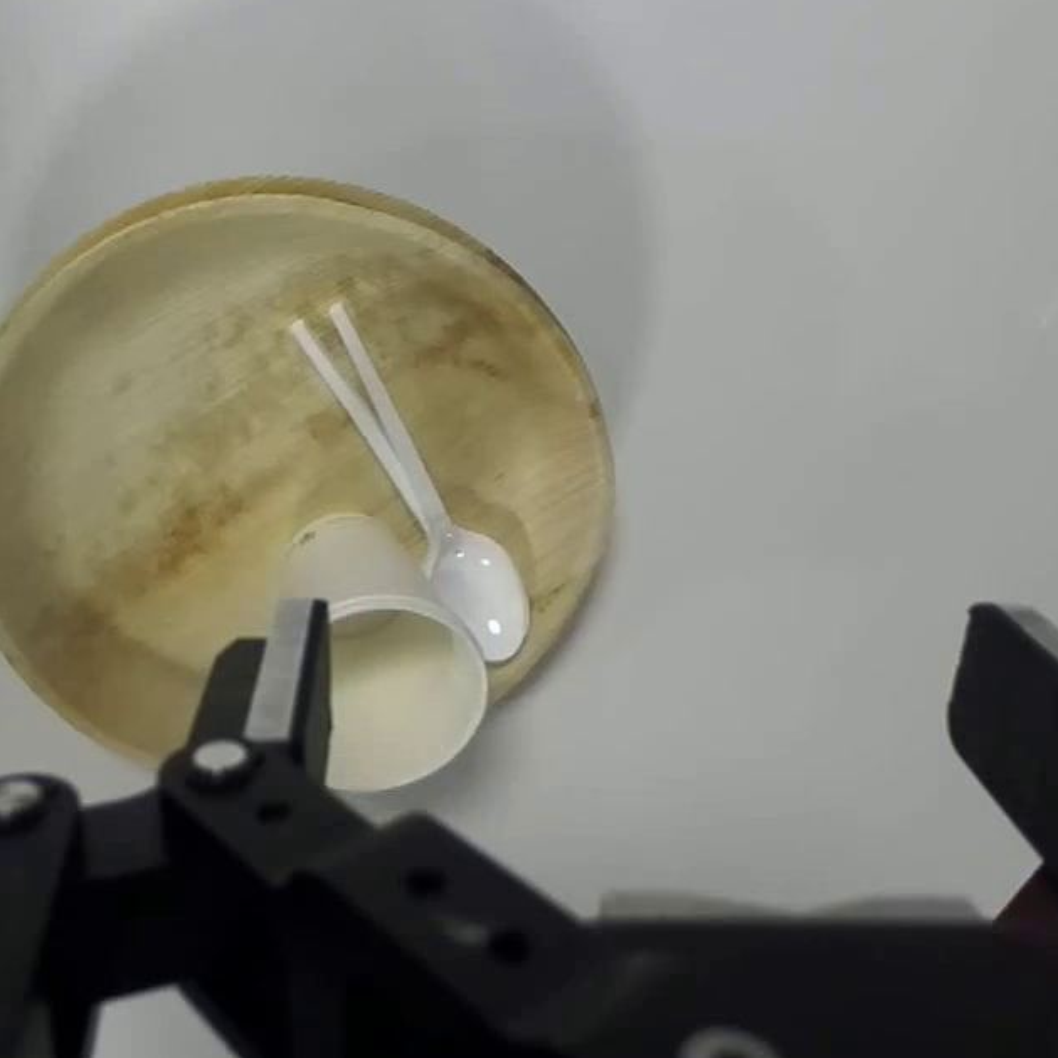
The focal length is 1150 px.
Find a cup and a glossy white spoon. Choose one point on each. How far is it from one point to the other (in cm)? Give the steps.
Cup: pixel (407, 668), depth ≈ 45.9 cm
Glossy white spoon: pixel (475, 581), depth ≈ 47.2 cm
Difference across the image ≈ 4.4 cm
Depth difference = 47.2 - 45.9 = 1.3 cm
Straight-line distance = sqrt(difference across the image^2 + depth difference^2) = sqrt(4.4^2 + 1.3^2) = 4.6 cm
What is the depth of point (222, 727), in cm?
12.3
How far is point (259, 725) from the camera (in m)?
0.12
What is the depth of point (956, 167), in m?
0.49
